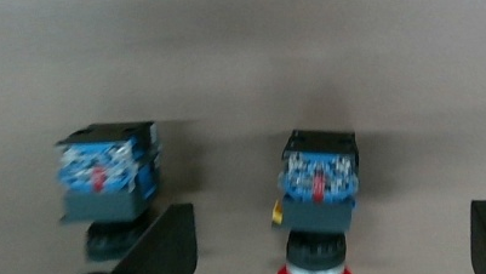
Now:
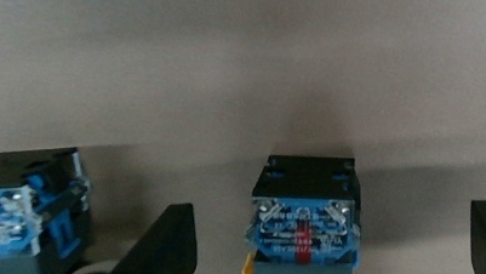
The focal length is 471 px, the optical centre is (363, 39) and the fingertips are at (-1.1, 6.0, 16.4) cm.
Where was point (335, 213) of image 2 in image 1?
[341, 165]
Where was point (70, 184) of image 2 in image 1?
[150, 147]
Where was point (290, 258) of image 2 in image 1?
[308, 199]
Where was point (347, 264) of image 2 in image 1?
[348, 204]
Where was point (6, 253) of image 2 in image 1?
[111, 190]
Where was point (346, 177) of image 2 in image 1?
[348, 143]
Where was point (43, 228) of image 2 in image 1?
[136, 173]
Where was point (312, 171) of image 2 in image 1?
[324, 138]
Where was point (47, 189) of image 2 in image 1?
[138, 147]
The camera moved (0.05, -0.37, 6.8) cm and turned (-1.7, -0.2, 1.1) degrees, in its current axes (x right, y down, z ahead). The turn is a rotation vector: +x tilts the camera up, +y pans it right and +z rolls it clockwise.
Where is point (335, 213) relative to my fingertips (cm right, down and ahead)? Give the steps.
Same point in image 1: (341, 165)
Lens distortion: small
With the camera's turn undone = (341, 165) rotated by (1.7, 0.2, -1.1) degrees = (345, 151)
Disparity in y = 151 - 213 = -62 px
Pixels from centre = 151 - 39 = 112 px
Depth = (focal length * move down - pixels from centre * move ahead) / disparity = (471 * (-0.37) - 112 * 6.8) / (-62) = (-174.27 - 761.6) / (-62) = -935.87 / (-62) = 15.1 cm
Right of the camera = (x - centre x) * depth / focal length = (335 - 363) * 15.1 / 471 = -0.9 cm
Down from the camera = (y - centre y) * depth / focal length = (213 - 39) * 15.1 / 471 = 5.6 cm
From the fingertips = (right, down, depth) - fingertips = (-0.9, 5.6, 15.1) - (-1.1, 6.0, 16.4) = (0.2, -0.4, -1.3) cm
Between the fingers? yes
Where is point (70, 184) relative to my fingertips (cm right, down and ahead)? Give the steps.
Same point in image 1: (150, 147)
Lens distortion: small
With the camera's turn undone = (150, 147) rotated by (1.7, 0.2, -1.1) degrees = (155, 136)
Disparity in x = 155 - 70 = 85 px
Pixels from centre = 155 - 363 = -208 px
Depth = (focal length * move right - pixels from centre * move ahead) / disparity = (471 * 0.05 - (-208) * 6.8) / 85 = (23.55 - (-1414.4)) / 85 = 1437.95 / 85 = 16.9 cm
Right of the camera: about -10.7 cm
Down from the camera: about 5.3 cm
From the fingertips = (right, down, depth) - fingertips = (-10.7, 5.3, 16.9) - (-1.1, 6.0, 16.4) = (-9.6, -0.7, 0.5) cm
Between the fingers? no
